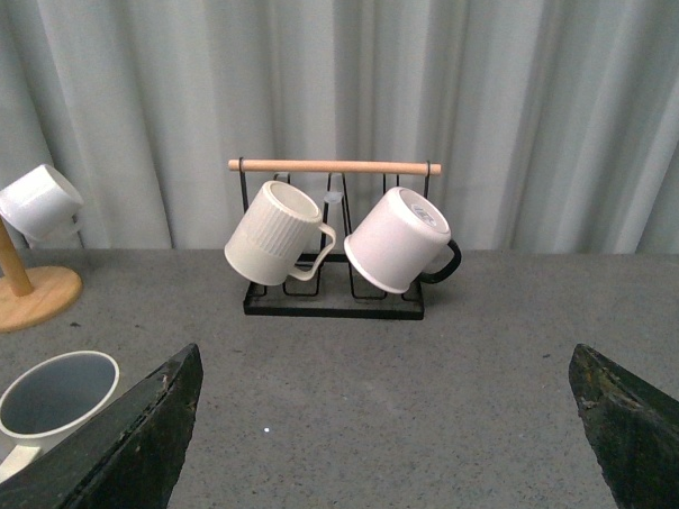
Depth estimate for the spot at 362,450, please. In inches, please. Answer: ~15.7 in
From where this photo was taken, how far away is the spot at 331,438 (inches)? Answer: ~16.1 in
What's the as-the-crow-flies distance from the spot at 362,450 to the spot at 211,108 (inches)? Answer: ~17.8 in
